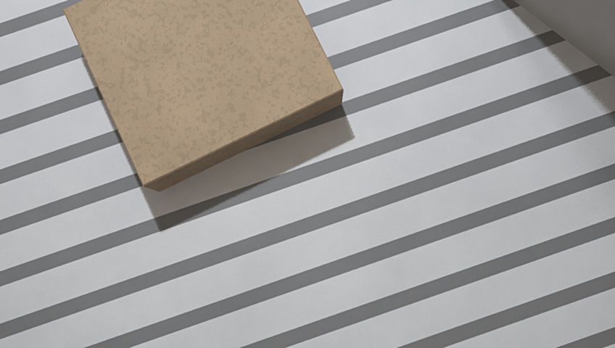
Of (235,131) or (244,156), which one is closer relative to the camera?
(235,131)

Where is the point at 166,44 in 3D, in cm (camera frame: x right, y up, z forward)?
(-8.0, 7.3, 36.7)

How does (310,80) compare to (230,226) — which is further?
(230,226)

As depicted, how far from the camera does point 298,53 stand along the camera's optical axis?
36.5cm

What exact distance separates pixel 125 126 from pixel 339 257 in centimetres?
14.5

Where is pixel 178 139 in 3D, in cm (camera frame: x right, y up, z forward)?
(-7.1, 1.9, 36.1)

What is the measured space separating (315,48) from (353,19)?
53mm

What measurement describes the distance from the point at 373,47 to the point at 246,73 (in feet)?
0.287

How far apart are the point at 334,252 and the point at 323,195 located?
1.38 inches

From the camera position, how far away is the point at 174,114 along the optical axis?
0.362 meters

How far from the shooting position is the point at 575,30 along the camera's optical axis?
38.3 cm

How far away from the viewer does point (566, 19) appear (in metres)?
0.381

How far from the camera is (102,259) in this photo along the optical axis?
39.2 centimetres

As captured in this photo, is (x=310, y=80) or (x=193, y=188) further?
(x=193, y=188)

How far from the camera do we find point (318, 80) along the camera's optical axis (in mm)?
363

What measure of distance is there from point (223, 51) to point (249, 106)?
35mm

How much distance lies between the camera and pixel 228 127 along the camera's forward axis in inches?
14.20

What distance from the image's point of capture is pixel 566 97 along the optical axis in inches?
15.58

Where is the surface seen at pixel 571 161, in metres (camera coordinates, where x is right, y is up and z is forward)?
(0.159, 0.008, 0.391)

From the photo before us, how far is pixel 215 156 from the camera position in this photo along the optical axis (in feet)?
1.218

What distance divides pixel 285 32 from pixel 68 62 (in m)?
0.143
